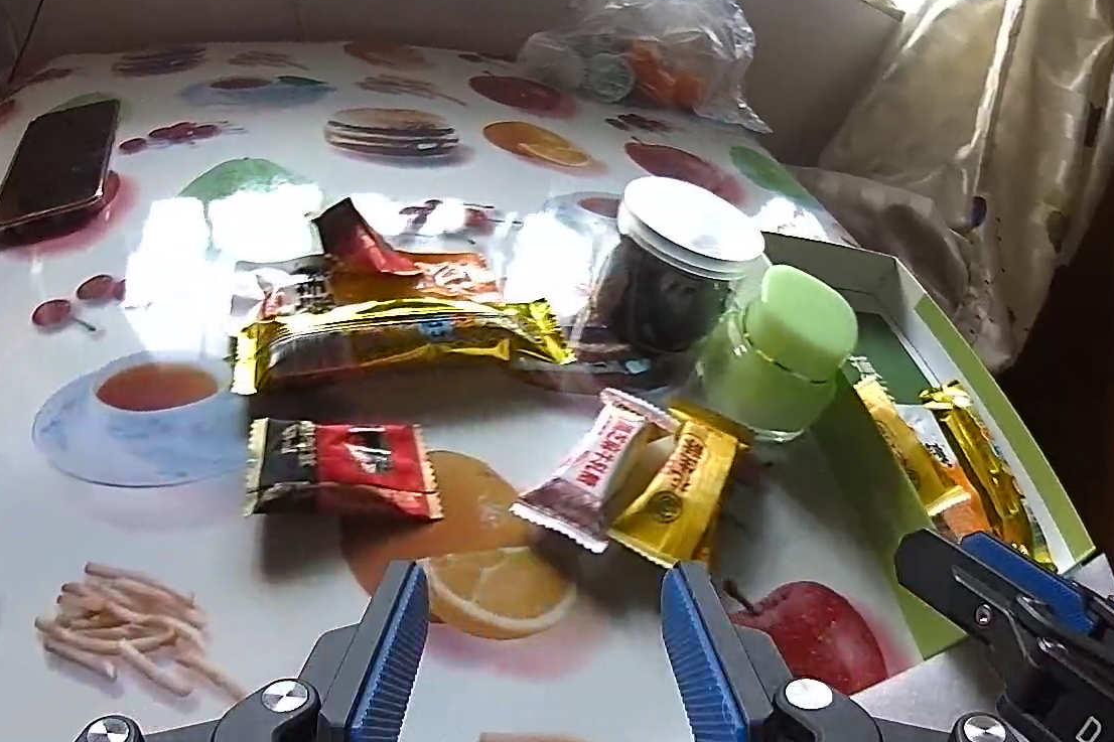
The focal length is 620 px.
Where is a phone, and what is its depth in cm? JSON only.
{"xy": [59, 163], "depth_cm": 27.1}
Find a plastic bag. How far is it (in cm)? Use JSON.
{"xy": [658, 31], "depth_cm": 47.6}
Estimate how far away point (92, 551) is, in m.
0.16
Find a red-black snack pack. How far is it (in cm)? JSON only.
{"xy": [300, 463], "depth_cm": 18.7}
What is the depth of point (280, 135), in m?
0.35
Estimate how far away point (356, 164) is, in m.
0.34
